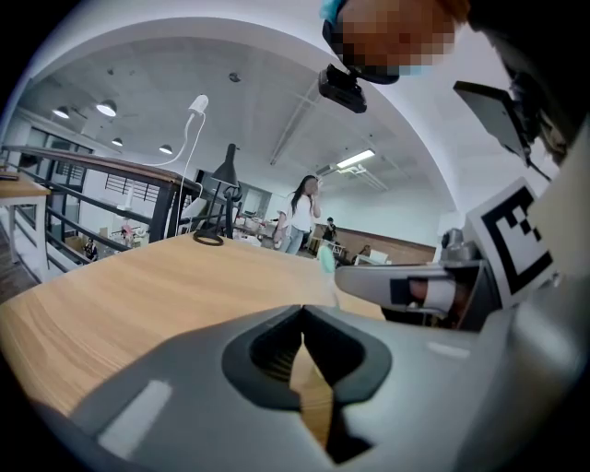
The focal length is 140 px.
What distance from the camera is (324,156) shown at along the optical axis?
3.99 m

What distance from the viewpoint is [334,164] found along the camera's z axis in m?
3.42

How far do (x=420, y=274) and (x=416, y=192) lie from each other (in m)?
4.00

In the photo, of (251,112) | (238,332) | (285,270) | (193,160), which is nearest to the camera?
(238,332)

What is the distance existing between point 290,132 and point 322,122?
97.2 cm

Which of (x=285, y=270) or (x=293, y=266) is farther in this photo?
(x=293, y=266)

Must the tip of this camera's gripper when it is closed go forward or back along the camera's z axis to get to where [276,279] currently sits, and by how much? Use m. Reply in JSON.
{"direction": "forward", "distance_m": 0.326}

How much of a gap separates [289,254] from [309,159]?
4.56 m

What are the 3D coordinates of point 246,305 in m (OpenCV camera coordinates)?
(-0.104, 0.143, 0.258)

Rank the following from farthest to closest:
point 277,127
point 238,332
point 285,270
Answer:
point 277,127
point 285,270
point 238,332

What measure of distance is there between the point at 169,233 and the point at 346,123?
10.052 ft

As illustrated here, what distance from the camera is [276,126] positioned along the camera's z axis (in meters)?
3.23

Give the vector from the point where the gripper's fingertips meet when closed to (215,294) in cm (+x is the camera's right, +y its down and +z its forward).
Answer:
(-17.9, 6.9, 14.2)

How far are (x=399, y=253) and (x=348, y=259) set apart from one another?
5.315 feet

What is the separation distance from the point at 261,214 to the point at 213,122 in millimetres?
3576

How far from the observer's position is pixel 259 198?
5154mm

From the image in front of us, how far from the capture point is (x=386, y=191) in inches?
136.88

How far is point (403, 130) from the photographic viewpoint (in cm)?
93.2

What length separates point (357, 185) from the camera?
4542 mm

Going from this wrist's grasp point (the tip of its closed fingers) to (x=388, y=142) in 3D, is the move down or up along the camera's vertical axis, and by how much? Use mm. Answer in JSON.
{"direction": "up", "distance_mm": 2081}

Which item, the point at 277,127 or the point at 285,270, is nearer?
the point at 285,270

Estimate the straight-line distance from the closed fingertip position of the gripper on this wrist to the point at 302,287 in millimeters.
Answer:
354

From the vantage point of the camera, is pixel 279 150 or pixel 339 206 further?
pixel 339 206

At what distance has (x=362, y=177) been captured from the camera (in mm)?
3376

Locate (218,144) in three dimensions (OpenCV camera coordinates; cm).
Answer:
(-289.5, -334.9, 411.9)

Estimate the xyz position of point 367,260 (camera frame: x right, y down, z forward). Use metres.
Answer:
(1.607, 0.567, 2.972)

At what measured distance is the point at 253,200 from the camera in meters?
5.10
